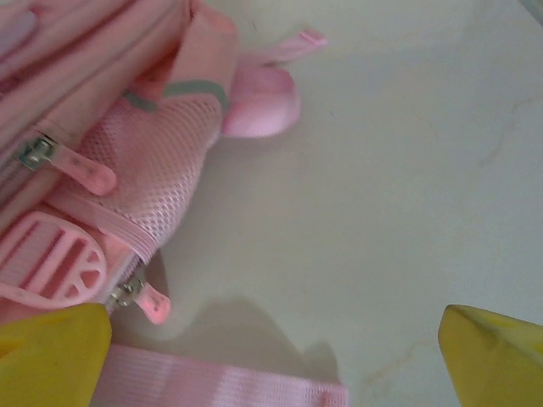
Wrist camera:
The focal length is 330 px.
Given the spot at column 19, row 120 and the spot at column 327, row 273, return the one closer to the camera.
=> spot at column 19, row 120
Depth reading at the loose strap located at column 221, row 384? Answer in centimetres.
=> 15.3
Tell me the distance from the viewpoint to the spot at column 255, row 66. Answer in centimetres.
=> 25.7
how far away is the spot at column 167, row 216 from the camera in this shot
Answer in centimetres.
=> 15.4
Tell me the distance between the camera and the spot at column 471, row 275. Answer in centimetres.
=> 17.2
